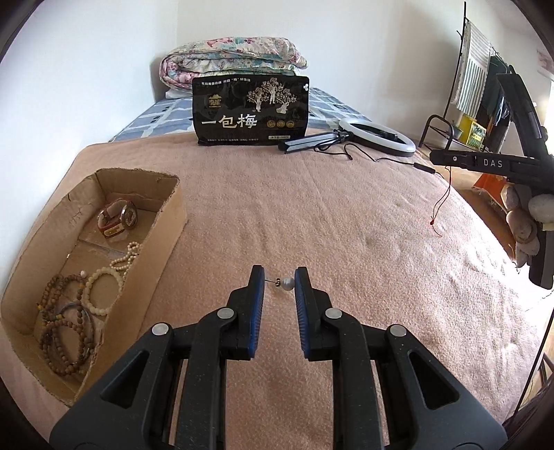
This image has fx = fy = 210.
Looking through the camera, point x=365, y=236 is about 26.9 cm away.
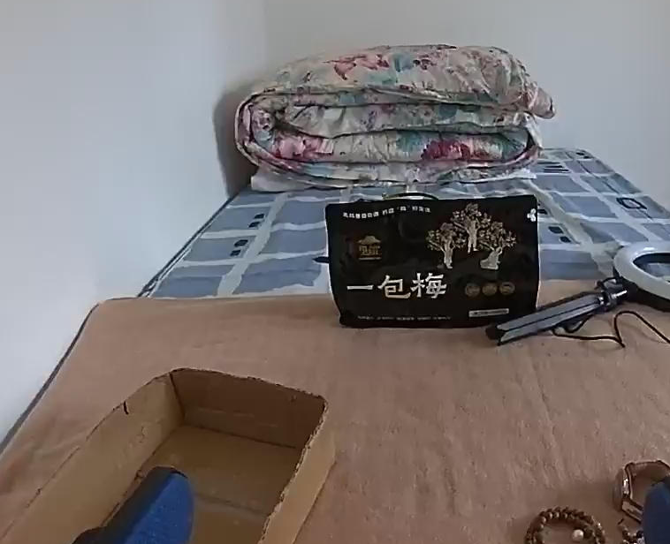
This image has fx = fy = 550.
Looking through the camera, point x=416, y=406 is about 49.9 cm away.
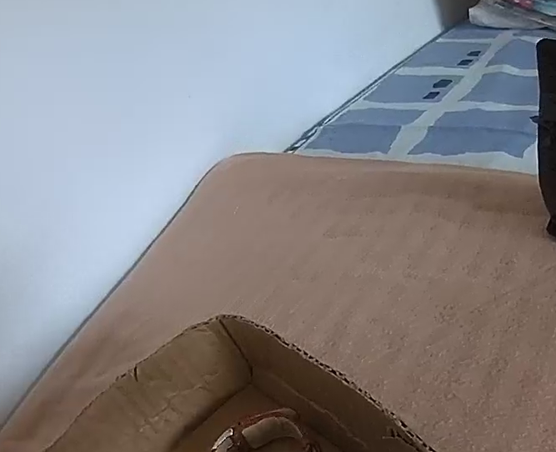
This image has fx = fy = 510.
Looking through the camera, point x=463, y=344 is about 28.7 cm away.
